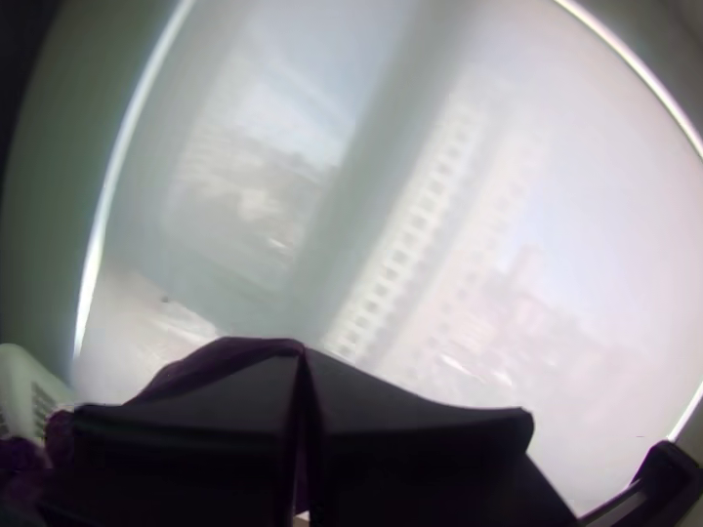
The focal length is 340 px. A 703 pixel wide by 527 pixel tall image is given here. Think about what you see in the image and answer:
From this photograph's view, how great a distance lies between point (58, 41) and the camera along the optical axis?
1.680ft

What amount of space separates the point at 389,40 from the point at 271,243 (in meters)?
0.471

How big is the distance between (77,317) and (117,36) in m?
0.760

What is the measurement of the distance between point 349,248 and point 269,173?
0.208 m

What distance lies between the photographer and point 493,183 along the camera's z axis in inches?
24.28

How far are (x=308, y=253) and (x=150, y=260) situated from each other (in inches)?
13.90

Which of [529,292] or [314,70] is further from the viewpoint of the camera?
[529,292]

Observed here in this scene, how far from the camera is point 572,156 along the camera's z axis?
0.596m

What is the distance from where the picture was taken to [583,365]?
27.63 inches

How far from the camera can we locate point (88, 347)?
705 mm

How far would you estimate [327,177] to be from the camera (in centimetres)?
61.4

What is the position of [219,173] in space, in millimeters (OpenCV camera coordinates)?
(-255, -180, 608)

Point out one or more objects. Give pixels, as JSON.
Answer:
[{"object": "window", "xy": [442, 194]}]

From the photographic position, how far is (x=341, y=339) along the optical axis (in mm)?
682

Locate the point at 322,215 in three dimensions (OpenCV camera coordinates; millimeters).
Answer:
(-53, -91, 629)

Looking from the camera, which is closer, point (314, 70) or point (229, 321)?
point (314, 70)

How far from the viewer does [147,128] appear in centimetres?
58.4
